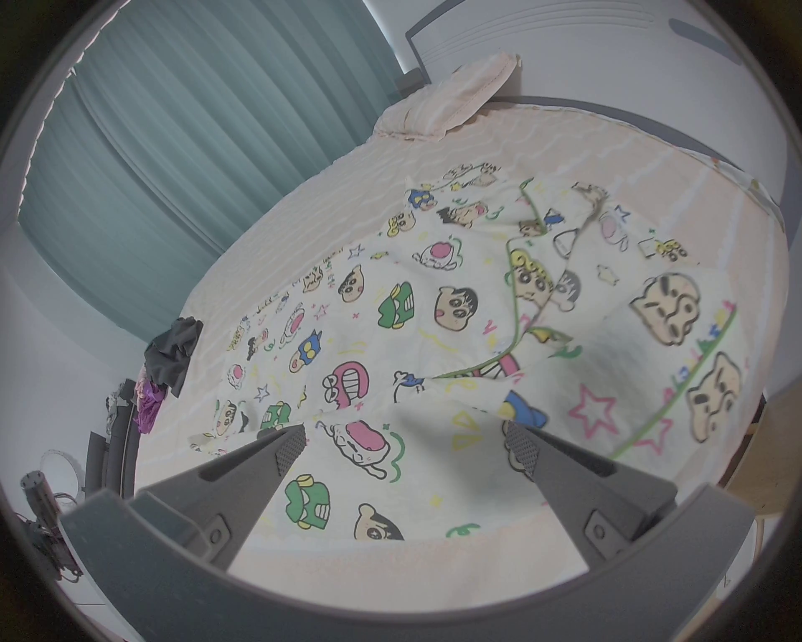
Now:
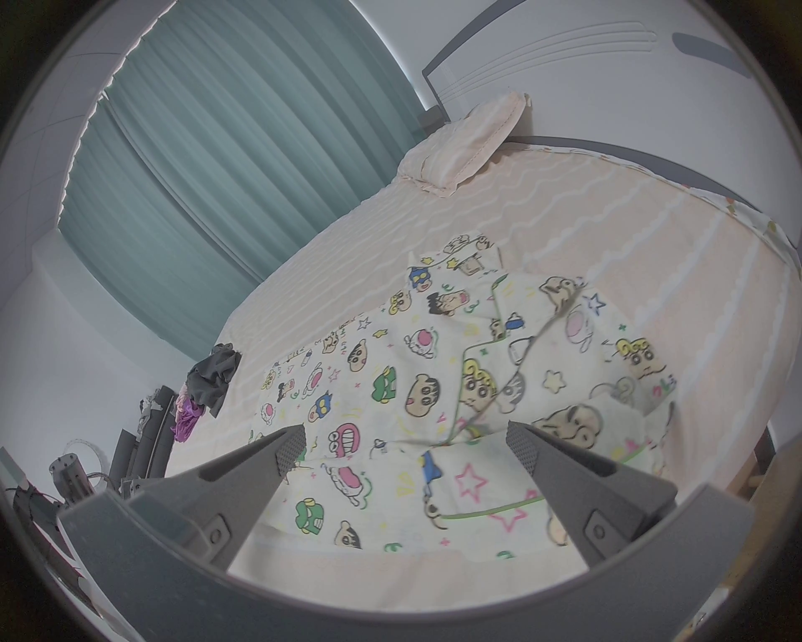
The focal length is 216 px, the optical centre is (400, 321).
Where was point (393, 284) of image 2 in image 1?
[387, 213]
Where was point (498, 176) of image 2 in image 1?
[490, 124]
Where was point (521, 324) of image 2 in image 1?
[561, 219]
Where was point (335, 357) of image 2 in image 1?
[321, 293]
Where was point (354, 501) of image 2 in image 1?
[376, 471]
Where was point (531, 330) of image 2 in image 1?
[574, 224]
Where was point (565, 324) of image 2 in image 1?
[600, 227]
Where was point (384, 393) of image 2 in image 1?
[396, 317]
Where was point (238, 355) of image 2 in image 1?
[200, 324]
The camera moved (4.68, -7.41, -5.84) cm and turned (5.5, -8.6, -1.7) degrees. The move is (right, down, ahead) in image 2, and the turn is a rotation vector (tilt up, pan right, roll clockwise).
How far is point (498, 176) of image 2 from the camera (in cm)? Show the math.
Same point in image 1: (490, 124)
Lens distortion: too large to triangulate
Depth by eye ~ 46.7 cm
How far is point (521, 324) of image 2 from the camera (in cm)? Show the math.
Same point in image 1: (561, 219)
Lens distortion: too large to triangulate
Depth by eye ~ 19.4 cm
